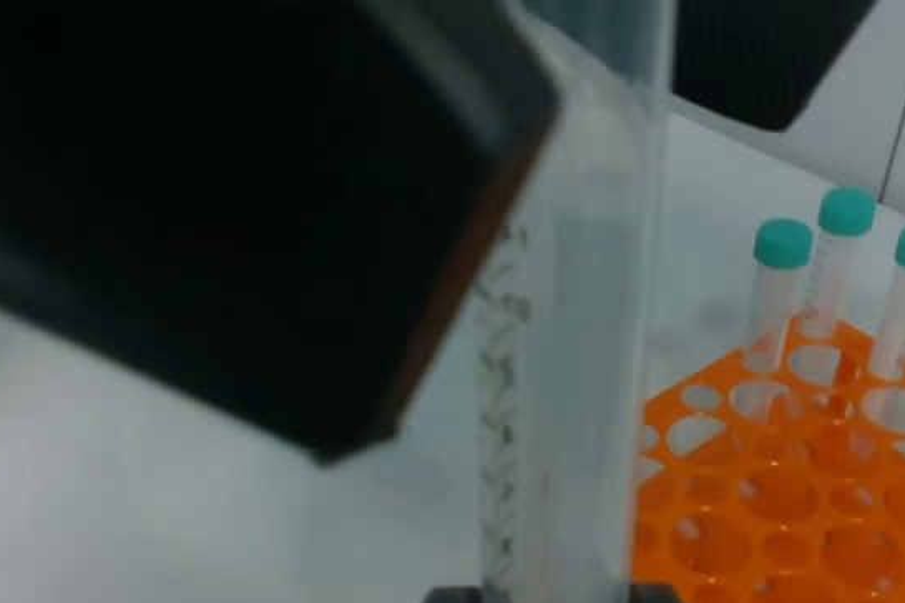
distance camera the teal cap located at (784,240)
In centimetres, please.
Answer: About 38.6 centimetres.
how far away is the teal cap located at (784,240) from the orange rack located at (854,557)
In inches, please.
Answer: About 4.8 inches apart.
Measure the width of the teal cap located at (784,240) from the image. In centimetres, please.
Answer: Around 2.1 centimetres across.
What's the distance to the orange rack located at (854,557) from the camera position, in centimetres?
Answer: The depth is 36.5 centimetres.
